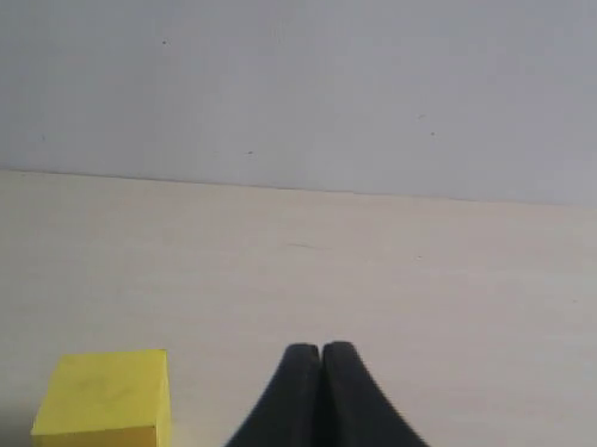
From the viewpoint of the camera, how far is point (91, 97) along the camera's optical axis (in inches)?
25.66

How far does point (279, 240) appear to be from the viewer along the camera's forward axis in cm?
56.5

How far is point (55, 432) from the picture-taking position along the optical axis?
0.908 feet

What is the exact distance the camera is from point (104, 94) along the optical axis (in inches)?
25.58

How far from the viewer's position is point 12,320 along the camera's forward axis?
0.443 meters

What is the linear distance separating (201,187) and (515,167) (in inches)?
13.77

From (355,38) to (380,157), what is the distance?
0.129m

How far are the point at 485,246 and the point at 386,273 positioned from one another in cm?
11.5

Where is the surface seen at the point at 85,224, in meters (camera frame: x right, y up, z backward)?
(-0.207, -0.001, -0.582)

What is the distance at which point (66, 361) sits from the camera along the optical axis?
1.058ft

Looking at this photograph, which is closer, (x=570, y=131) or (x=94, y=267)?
(x=94, y=267)

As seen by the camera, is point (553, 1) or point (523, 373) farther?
point (553, 1)

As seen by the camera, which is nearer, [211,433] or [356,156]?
[211,433]

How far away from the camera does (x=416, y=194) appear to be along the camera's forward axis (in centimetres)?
66.3

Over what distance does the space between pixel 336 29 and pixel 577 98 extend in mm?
261

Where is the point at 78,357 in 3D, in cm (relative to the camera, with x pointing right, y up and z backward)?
(-12.0, -7.3, -32.6)

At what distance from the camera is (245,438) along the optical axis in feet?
0.266

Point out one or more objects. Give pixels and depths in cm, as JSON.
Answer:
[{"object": "yellow cube", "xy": [102, 432], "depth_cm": 28.0}]
